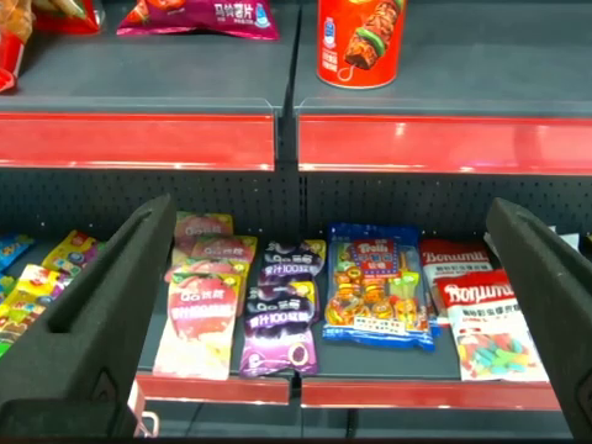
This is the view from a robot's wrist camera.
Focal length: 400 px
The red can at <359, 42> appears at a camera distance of 0.292 m.
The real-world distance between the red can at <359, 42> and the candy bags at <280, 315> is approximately 0.430 m.
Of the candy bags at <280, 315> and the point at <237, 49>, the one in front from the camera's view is the point at <237, 49>.
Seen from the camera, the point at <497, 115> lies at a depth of 0.271 m.
